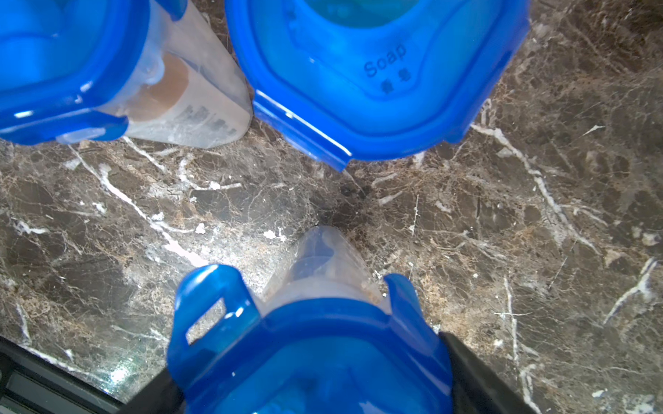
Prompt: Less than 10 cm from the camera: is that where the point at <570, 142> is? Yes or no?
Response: No.

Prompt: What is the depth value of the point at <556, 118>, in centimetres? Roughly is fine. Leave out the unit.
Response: 22

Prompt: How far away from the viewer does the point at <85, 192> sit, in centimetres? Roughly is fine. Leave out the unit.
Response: 22

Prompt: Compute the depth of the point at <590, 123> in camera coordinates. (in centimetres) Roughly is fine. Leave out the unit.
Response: 22

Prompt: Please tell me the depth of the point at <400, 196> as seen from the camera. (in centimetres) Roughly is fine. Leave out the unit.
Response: 22

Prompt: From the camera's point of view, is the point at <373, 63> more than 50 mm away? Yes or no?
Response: Yes.

